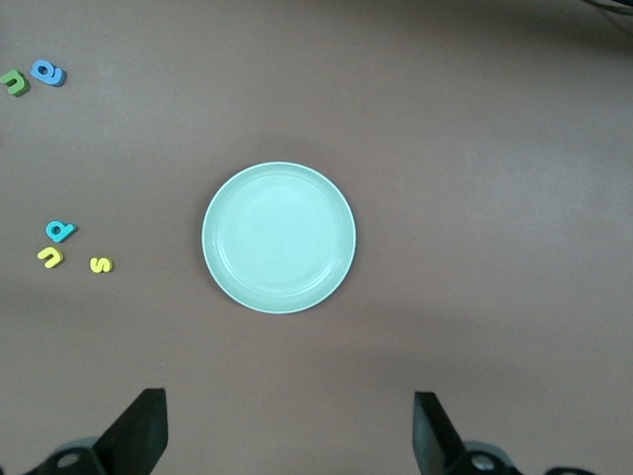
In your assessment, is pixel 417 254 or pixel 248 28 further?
pixel 417 254

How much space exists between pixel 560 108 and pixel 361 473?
0.60 m

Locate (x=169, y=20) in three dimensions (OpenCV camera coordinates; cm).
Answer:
(-18.3, -27.1, 52.7)

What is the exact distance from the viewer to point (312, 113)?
1.821 feet

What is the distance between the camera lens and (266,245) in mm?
565

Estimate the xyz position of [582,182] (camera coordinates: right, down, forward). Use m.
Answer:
(0.382, -0.079, 0.595)

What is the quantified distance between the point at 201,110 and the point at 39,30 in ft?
0.69

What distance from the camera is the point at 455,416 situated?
0.61 m

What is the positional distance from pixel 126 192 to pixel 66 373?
262mm

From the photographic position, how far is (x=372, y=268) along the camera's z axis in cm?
58.4

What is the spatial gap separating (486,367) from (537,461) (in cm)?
18.2

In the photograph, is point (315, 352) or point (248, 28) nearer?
point (248, 28)

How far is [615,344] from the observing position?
0.63 metres

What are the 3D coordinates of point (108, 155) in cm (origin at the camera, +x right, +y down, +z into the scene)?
(-26.6, -10.5, 54.0)

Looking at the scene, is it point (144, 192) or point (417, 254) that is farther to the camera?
point (417, 254)

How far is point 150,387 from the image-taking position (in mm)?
577

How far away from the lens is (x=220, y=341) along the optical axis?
57.8 cm

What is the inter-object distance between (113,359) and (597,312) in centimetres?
70.4

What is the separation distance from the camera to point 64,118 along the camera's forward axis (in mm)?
530

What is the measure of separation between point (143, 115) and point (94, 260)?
0.20m

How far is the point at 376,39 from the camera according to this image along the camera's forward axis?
0.55 m
